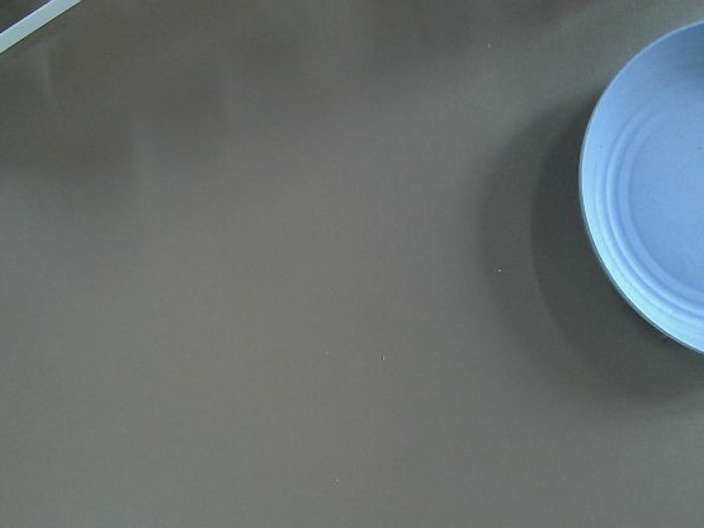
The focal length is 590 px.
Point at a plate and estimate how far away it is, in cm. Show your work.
Location: (645, 140)
Opposite edges: (642, 51), (642, 315)
Apparent span = 315 − 51 = 264 px
Physical span ≈ 17.1 cm
Distance from the camera = focal length × physical span / apparent span = 590 × 17.1 / 264 = 38.2 cm
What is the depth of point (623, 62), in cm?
40.5
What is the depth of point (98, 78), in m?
0.402
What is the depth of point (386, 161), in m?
0.397
